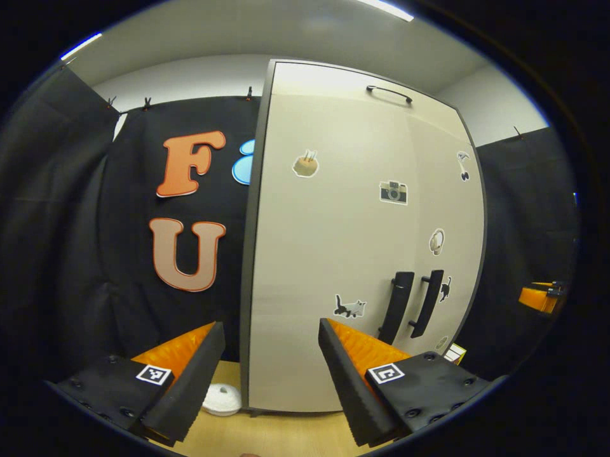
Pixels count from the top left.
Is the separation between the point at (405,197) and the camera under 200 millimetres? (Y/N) N
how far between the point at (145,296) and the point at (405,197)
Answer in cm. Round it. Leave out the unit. 99
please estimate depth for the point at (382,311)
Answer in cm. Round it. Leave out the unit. 34
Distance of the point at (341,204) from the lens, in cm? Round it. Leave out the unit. 33
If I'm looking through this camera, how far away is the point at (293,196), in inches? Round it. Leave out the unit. 12
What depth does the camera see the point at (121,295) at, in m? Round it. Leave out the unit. 0.54
